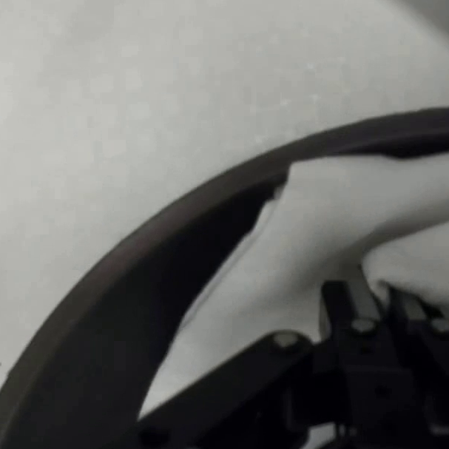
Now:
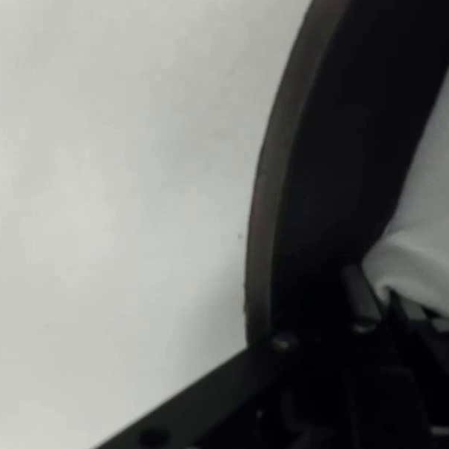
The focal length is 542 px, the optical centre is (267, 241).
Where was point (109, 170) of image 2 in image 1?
out of view
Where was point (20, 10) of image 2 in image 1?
out of view
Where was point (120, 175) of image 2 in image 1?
out of view
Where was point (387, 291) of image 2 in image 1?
on the gripper
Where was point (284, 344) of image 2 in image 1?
on the gripper
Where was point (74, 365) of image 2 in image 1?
out of view
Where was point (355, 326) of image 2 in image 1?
on the gripper
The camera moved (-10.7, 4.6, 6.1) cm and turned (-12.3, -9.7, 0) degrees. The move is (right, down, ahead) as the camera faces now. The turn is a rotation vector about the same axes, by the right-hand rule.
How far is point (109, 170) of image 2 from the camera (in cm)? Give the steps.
In image 1: out of view, so can't triangulate
Depth by eye ≈ 19.1 cm
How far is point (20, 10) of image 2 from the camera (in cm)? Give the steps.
In image 1: out of view, so can't triangulate
Depth by eye ≈ 18.0 cm
